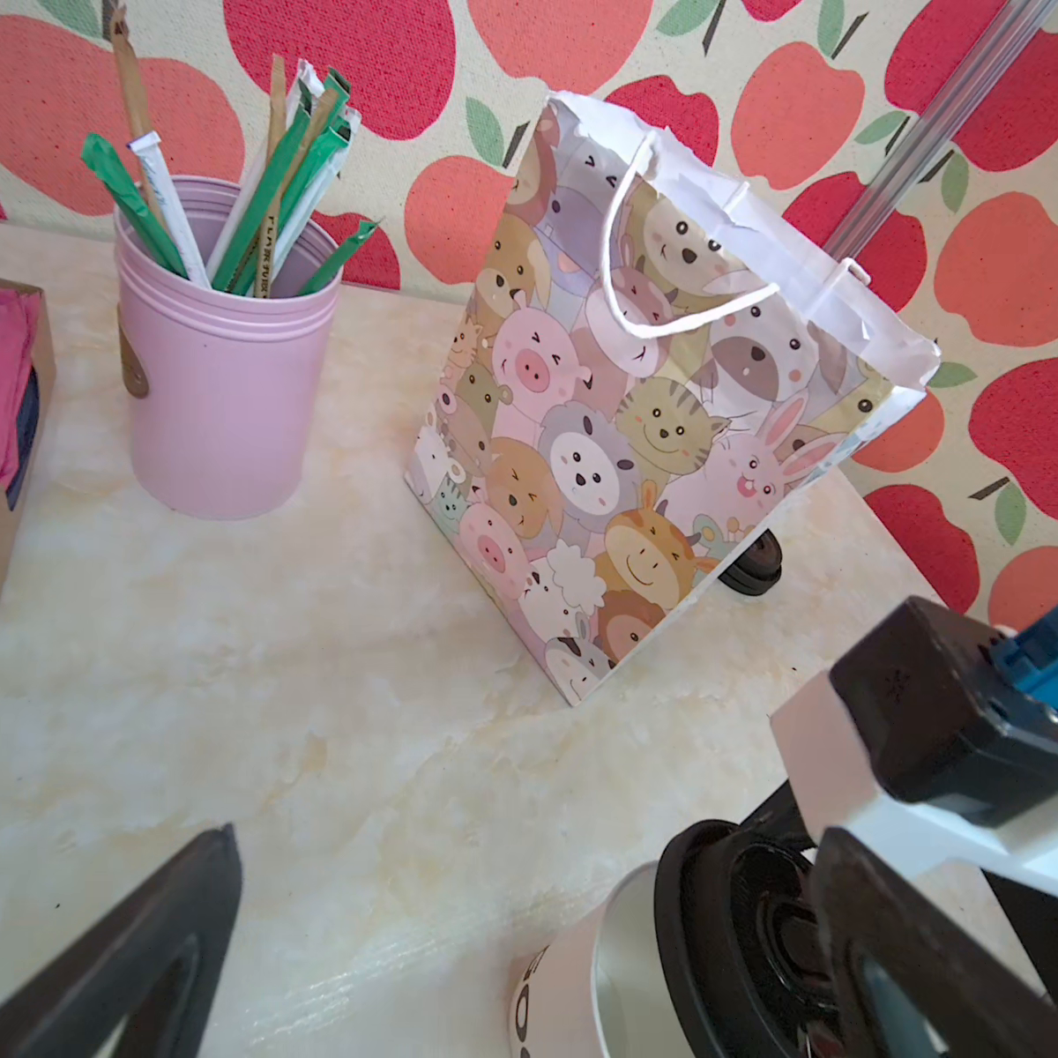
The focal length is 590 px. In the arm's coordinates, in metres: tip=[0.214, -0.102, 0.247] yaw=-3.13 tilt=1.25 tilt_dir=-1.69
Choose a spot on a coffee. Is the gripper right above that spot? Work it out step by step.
Coffee: at (569, 971)
Going straight down, the gripper lands at: (308, 1030)
Error right in the picture ≈ 0.087 m
Error up in the picture ≈ 0.012 m
Picture right, in the arm's axes = (cos(yaw), sin(yaw)) = (cos(-3.13), sin(-3.13)) = (-1.000, -0.012)
Picture up, in the arm's axes = (-sin(yaw), cos(yaw)) = (0.012, -1.000)
Move = error right · picture right + error up · picture up = 0.087 · (-1.000, -0.012) + 0.012 · (0.012, -1.000) = (-0.087, -0.013) m
Target = tip + move = (0.214, -0.102) + (-0.087, -0.013) = (0.127, -0.115) m
Length of the move = √((-0.087)² + (-0.013)²) = 0.088 m
Lined up (within 0.02 m)? 0.088 ≥ 0.02, so no
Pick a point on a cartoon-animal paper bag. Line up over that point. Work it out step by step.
Cartoon-animal paper bag: at (651, 413)
Going straight down, the gripper lands at: (308, 1030)
Error right in the picture ≈ 0.096 m
Error up in the picture ≈ 0.216 m
Picture right, in the arm's axes = (cos(yaw), sin(yaw)) = (cos(-3.13), sin(-3.13)) = (-1.000, -0.012)
Picture up, in the arm's axes = (-sin(yaw), cos(yaw)) = (0.012, -1.000)
Move = error right · picture right + error up · picture up = 0.096 · (-1.000, -0.012) + 0.216 · (0.012, -1.000) = (-0.093, -0.217) m
Target = tip + move = (0.214, -0.102) + (-0.093, -0.217) = (0.121, -0.319) m
Length of the move = √((-0.093)² + (-0.217)²) = 0.236 m
Lined up already (within 0.02 m)? 0.236 ≥ 0.02, so no
